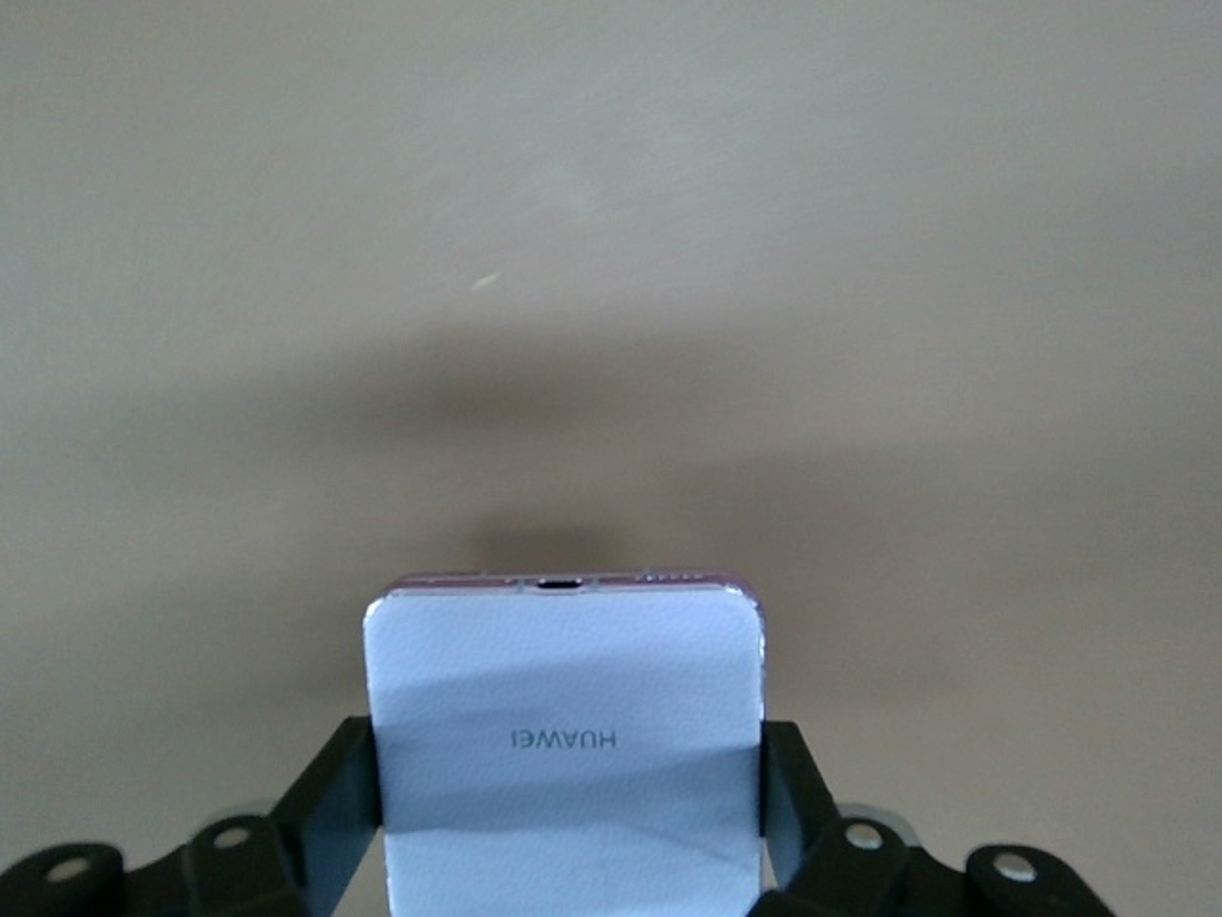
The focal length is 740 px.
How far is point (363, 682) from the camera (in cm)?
23.8
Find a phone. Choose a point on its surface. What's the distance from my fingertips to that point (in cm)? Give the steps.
Where the fingertips would meet: at (570, 746), depth ~ 16.4 cm
Phone: at (569, 721), depth ~ 13.7 cm
Forward = object depth - fingertip depth = 13.7 - 16.4 = -2.7 cm
Right of the fingertips ~ 0.2 cm
Down from the fingertips ~ -1.5 cm
Distance = sqrt(forward**2 + right**2 + down**2) = sqrt((-2.7)**2 + 0.2**2 + (-1.5)**2) = 3.1 cm
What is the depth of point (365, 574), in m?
0.23
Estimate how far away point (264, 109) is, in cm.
19.0
